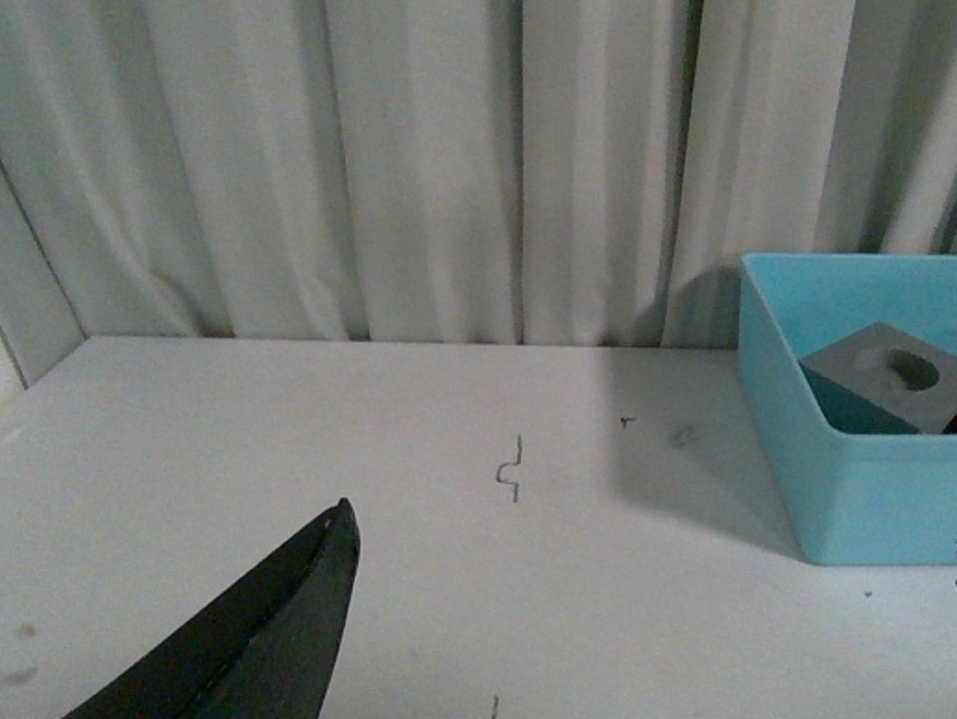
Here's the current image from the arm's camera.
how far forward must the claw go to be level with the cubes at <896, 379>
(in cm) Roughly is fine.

32 cm.

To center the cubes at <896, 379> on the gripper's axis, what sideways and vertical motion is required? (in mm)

Right 194 mm, then down 174 mm.

